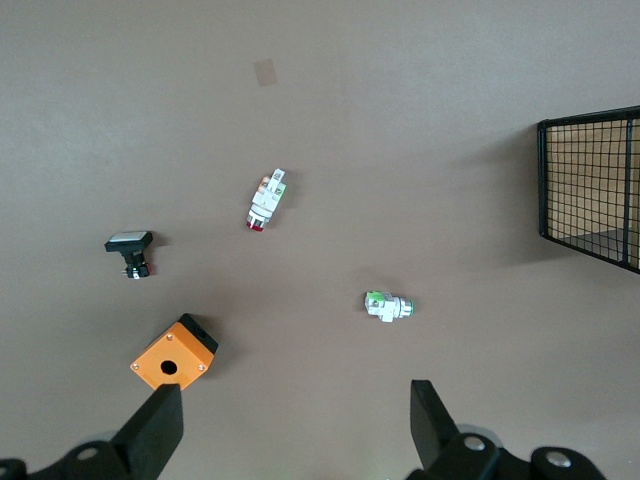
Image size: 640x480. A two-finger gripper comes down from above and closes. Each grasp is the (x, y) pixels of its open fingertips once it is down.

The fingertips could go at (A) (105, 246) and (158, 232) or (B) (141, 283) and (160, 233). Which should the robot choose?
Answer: A

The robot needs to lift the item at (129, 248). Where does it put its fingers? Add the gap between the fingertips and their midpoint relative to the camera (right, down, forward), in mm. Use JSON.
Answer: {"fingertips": [[101, 248], [165, 248]], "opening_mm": 86, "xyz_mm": [-255, 5, 519]}

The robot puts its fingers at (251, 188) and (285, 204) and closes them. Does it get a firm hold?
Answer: Yes

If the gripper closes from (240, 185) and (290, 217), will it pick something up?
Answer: Yes

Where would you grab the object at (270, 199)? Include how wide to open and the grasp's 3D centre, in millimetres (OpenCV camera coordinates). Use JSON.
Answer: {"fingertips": [[250, 190], [285, 206]], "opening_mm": 51, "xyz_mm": [-73, -60, 509]}

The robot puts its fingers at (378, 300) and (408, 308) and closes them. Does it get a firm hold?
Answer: No

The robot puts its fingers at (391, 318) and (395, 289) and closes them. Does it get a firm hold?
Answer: Yes

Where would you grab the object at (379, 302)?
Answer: [[370, 278], [400, 325]]

